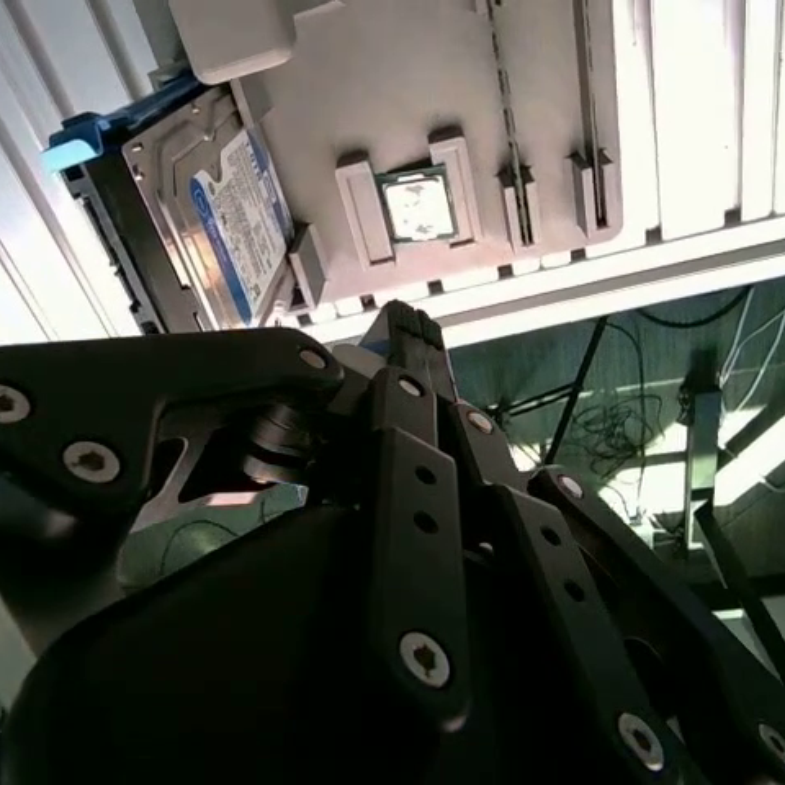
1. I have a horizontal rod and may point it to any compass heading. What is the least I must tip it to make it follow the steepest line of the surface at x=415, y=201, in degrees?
10
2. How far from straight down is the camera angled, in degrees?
34
